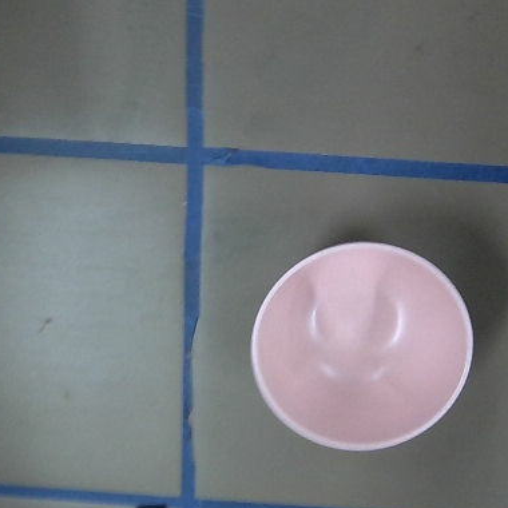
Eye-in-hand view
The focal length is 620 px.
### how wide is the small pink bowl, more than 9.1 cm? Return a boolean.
True

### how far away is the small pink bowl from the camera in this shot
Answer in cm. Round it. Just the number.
39

